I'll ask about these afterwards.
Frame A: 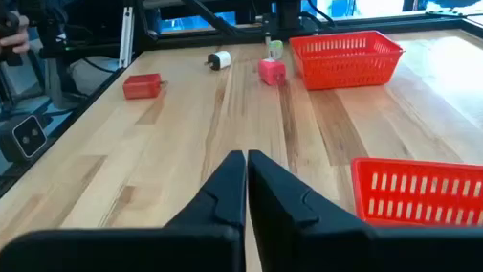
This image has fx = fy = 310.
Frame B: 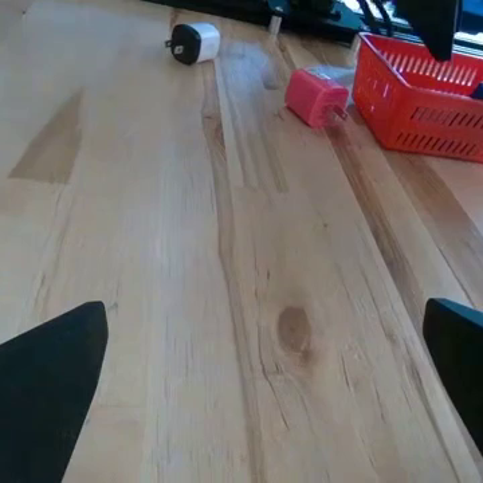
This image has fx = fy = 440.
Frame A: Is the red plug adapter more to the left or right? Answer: left
